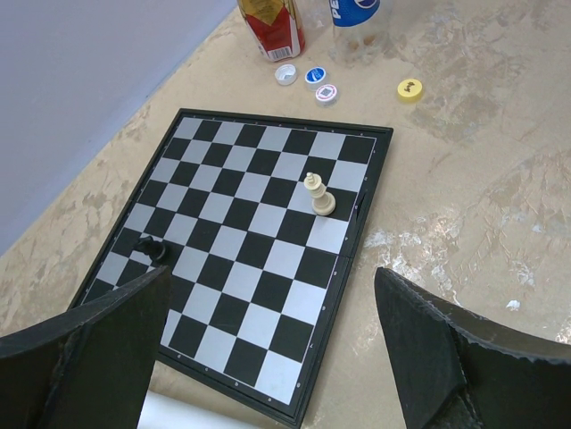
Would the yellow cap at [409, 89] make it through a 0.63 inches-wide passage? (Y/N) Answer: N
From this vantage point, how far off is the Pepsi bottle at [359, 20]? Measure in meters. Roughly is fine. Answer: It's roughly 0.41 meters from the lens.
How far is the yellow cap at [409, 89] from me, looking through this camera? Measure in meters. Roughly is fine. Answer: Depth: 0.42 meters.
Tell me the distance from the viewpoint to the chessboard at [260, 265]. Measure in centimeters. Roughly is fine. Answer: Roughly 37 centimeters from the viewpoint.
